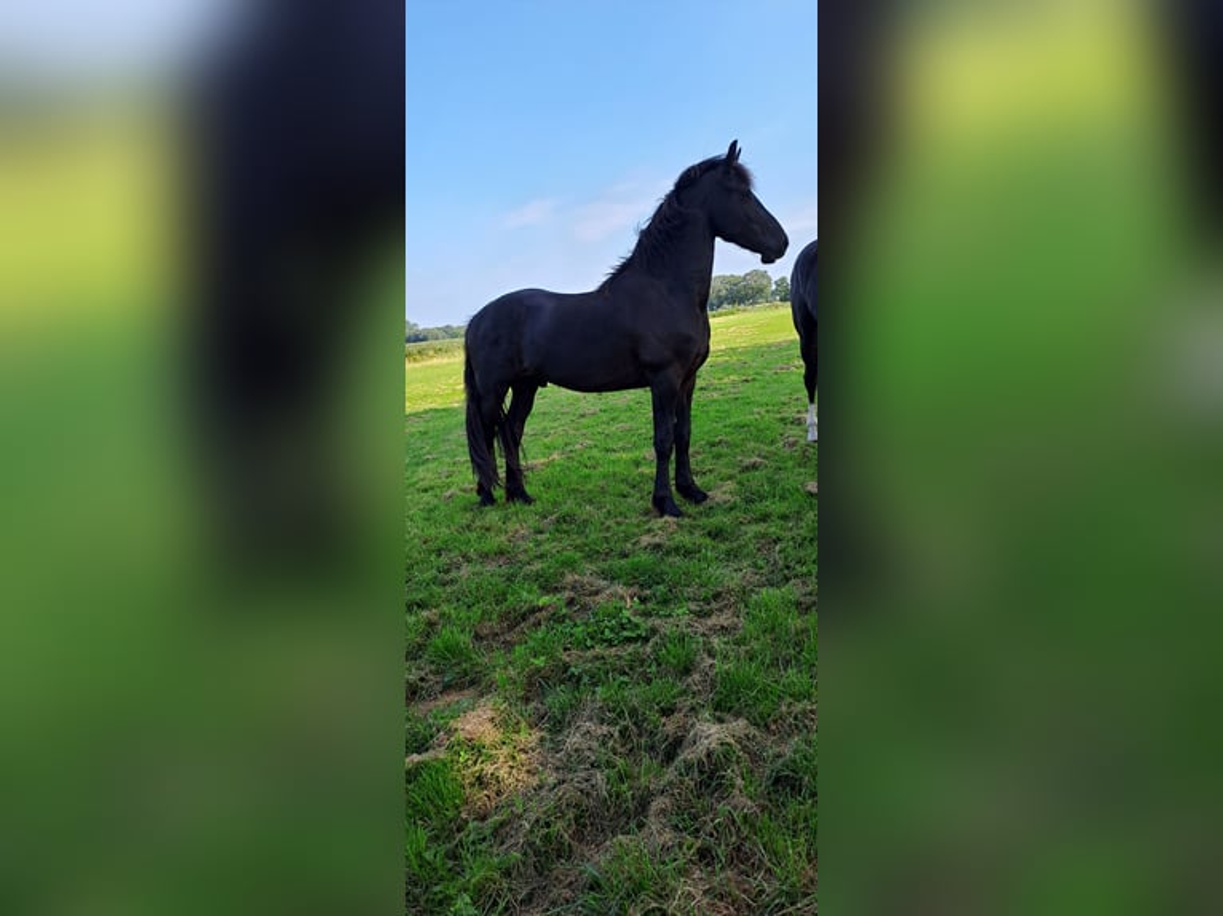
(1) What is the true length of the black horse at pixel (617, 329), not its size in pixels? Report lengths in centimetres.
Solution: About 265.0cm, I think.
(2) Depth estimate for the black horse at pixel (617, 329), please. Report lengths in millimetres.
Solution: Depth: 4826mm.
